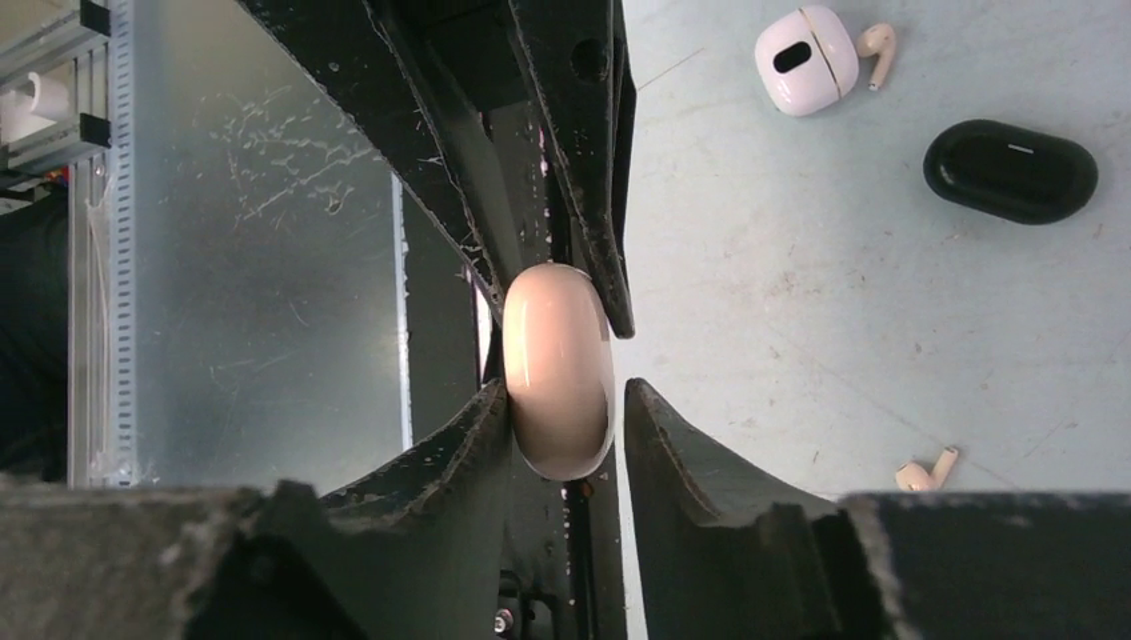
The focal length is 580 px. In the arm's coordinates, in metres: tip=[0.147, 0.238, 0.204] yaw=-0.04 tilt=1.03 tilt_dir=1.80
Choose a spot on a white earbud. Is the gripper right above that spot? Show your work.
White earbud: pixel (878, 39)
Spot straight below the gripper: (567, 389)
Gap right in the image ≈ 0.092 m
Gap up in the image ≈ 0.171 m
Image right, in the arm's axes = (cos(yaw), sin(yaw)) = (cos(-0.04), sin(-0.04)) = (0.999, -0.040)
Image up, in the arm's axes = (-sin(yaw), cos(yaw)) = (0.040, 0.999)
Move = gap right × image right + gap up × image up = 0.092 × (0.999, -0.040) + 0.171 × (0.040, 0.999) = (0.099, 0.167) m
Goal = tip + move = (0.147, 0.238) + (0.099, 0.167) = (0.246, 0.405) m
Distance to move = √(0.099² + 0.167²) = 0.194 m
Lined up (within 0.02 m)? 0.194 ≥ 0.02, so no
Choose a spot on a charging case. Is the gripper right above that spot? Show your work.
Charging case: pixel (807, 60)
Spot straight below the gripper: (567, 389)
Gap right in the image ≈ 0.059 m
Gap up in the image ≈ 0.161 m
Image right, in the arm's axes = (cos(yaw), sin(yaw)) = (cos(-0.04), sin(-0.04)) = (0.999, -0.040)
Image up, in the arm's axes = (-sin(yaw), cos(yaw)) = (0.040, 0.999)
Move = gap right × image right + gap up × image up = 0.059 × (0.999, -0.040) + 0.161 × (0.040, 0.999) = (0.065, 0.158) m
Goal = tip + move = (0.147, 0.238) + (0.065, 0.158) = (0.212, 0.396) m
Distance to move = √(0.065² + 0.158²) = 0.171 m
Lined up (within 0.02 m)? 0.171 ≥ 0.02, so no
